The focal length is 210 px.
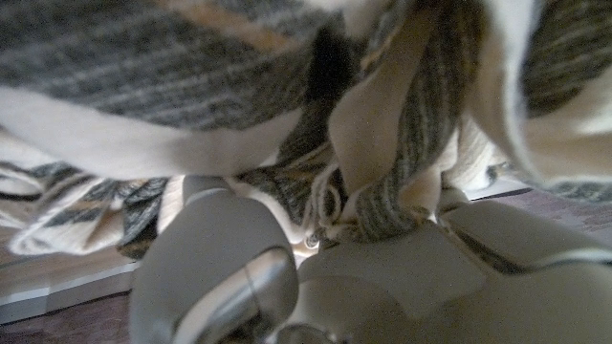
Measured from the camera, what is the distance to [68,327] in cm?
44.1

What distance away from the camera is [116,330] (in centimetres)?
40.7

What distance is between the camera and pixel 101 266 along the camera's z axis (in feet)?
1.379

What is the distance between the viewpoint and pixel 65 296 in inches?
18.71

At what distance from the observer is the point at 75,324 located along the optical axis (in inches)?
17.26

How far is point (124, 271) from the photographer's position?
461 millimetres
